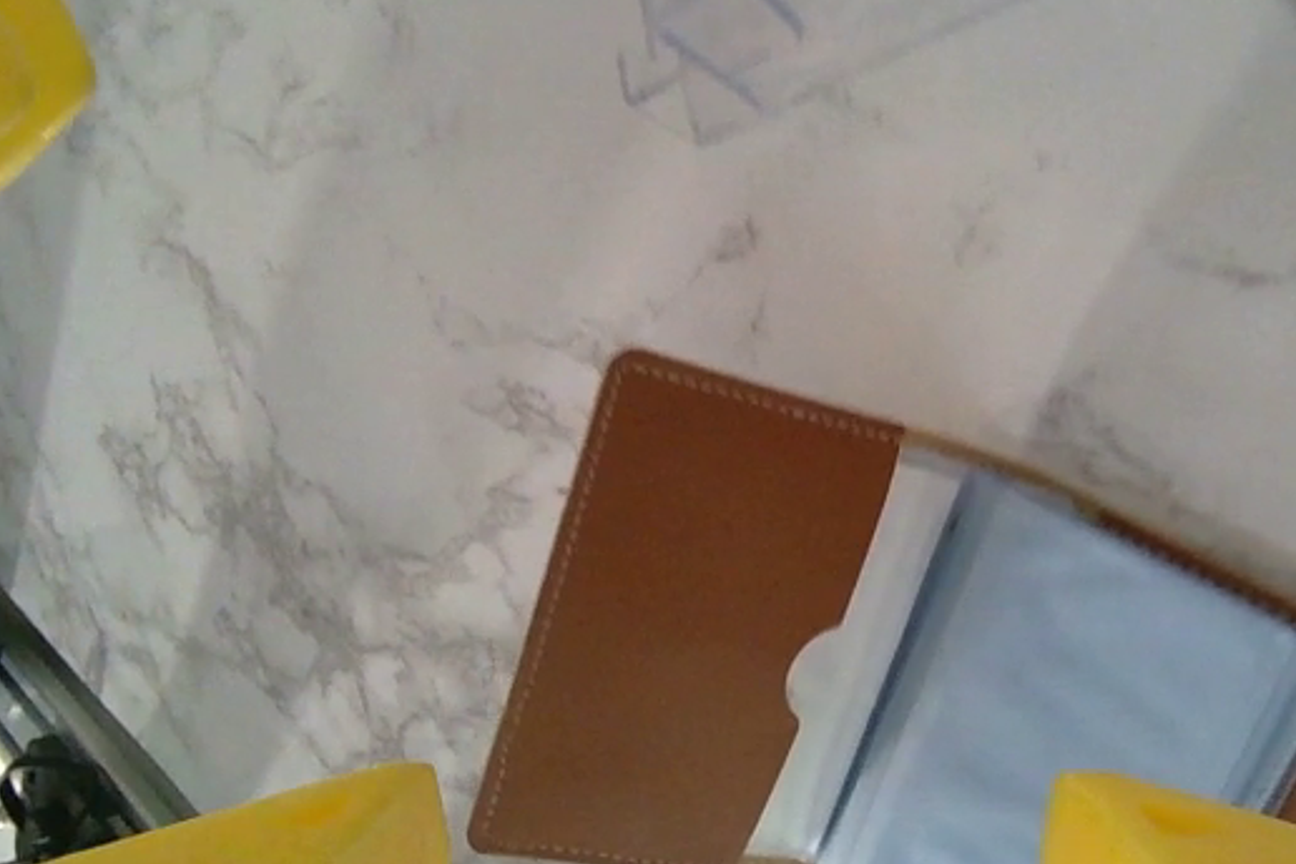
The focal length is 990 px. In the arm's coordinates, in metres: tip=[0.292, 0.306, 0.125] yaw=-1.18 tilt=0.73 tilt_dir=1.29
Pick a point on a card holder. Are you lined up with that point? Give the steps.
Card holder: at (689, 629)
Going straight down, the gripper lands at: (1083, 634)
Offset right in the picture ≈ -0.061 m
Offset up in the picture ≈ 0.000 m
Picture right, in the arm's axes = (cos(yaw), sin(yaw)) = (cos(-1.18), sin(-1.18)) = (0.381, -0.925)
Picture up, in the arm's axes = (-sin(yaw), cos(yaw)) = (0.925, 0.381)
Move = offset right * picture right + offset up * picture up = -0.061 * (0.381, -0.925) + 0.000 * (0.925, 0.381) = (-0.023, 0.056) m
New position = tip + move = (0.292, 0.306) + (-0.023, 0.056) = (0.269, 0.362) m
Length of the move = sqrt((-0.023)^2 + 0.056^2) = 0.061 m
Lined up (within 0.02 m)? 0.061 >= 0.02, so no
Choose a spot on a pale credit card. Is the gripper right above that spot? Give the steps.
Pale credit card: at (1091, 704)
Going straight down, the gripper lands at: (1083, 634)
Offset right in the picture ≈ 0.001 m
Offset up in the picture ≈ -0.012 m
Picture right, in the arm's axes = (cos(yaw), sin(yaw)) = (cos(-1.18), sin(-1.18)) = (0.381, -0.925)
Picture up, in the arm's axes = (-sin(yaw), cos(yaw)) = (0.925, 0.381)
Move = offset right * picture right + offset up * picture up = 0.001 * (0.381, -0.925) + (-0.012) * (0.925, 0.381) = (-0.011, -0.005) m
New position = tip + move = (0.292, 0.306) + (-0.011, -0.005) = (0.281, 0.301) m
Length of the move = sqrt((-0.011)^2 + (-0.005)^2) = 0.012 m
Lined up (within 0.02 m)? 0.012 < 0.02, so yes
